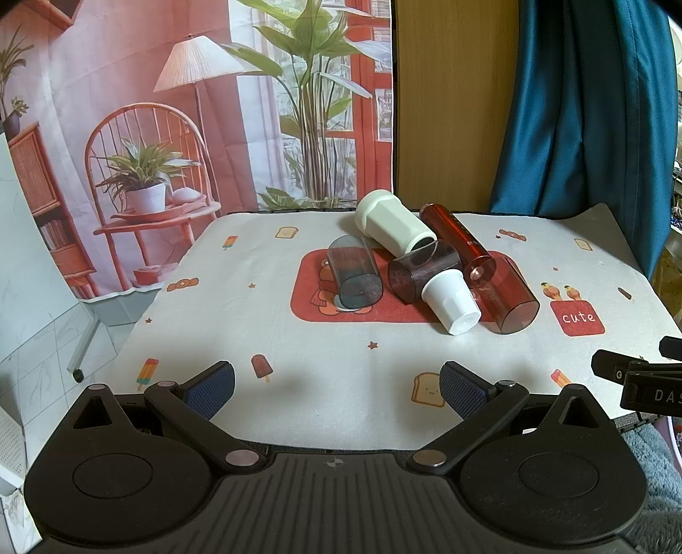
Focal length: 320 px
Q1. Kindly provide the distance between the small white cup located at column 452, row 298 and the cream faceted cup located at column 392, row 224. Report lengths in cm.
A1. 16.7 centimeters.

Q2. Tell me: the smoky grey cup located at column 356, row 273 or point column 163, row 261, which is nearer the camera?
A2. The smoky grey cup located at column 356, row 273.

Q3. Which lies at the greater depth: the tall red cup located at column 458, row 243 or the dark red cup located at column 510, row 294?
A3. The tall red cup.

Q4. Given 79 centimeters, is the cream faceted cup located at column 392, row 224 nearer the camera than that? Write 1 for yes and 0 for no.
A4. 1

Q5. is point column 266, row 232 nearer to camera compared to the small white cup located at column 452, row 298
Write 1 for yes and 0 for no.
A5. 0

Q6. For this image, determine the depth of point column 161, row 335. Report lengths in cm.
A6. 40.7 centimeters.

